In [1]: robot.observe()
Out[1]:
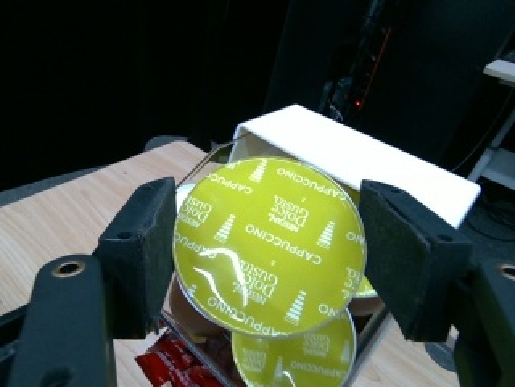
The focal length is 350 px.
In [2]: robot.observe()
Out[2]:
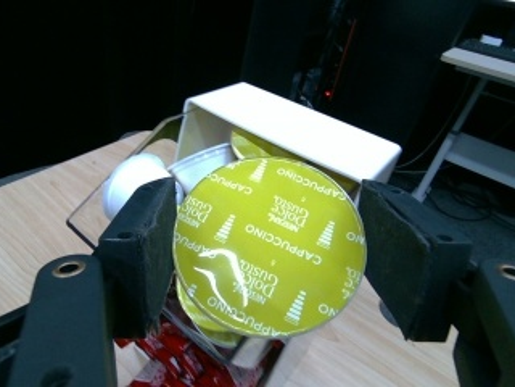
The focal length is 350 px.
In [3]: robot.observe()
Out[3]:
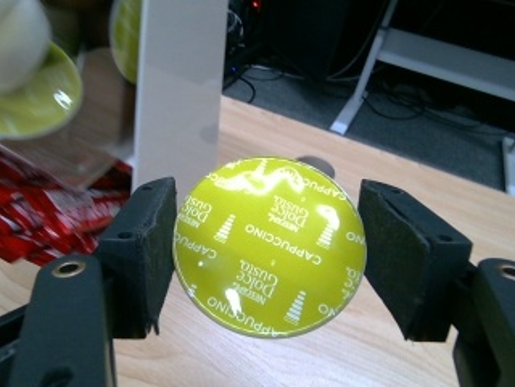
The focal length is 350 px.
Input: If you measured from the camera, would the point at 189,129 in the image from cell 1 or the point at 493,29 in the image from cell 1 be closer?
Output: point at 493,29 in the image from cell 1
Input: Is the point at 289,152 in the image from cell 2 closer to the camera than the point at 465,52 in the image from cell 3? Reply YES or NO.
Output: YES
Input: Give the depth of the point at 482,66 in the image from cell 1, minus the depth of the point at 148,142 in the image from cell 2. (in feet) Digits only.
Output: 3.5
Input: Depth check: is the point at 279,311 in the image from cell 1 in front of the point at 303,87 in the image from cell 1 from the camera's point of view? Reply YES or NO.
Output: YES
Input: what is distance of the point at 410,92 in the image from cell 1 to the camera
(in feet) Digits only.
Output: 5.3
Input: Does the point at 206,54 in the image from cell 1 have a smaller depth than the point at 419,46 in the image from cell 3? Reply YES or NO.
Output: YES
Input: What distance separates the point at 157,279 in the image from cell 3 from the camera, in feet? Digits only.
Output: 0.3
